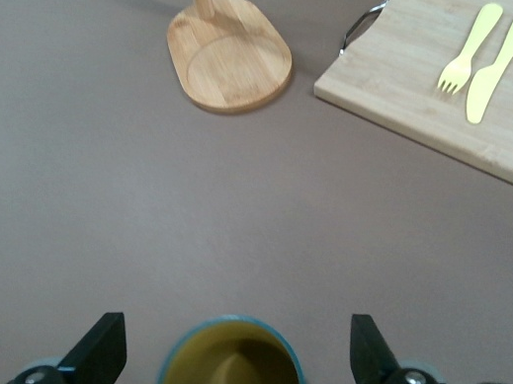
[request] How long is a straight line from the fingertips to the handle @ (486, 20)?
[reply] 44.6 cm
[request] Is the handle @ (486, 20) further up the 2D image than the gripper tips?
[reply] yes
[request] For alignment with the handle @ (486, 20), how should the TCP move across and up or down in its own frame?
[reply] right by 26.0 cm, up by 23.0 cm
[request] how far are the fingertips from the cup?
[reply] 14.6 cm
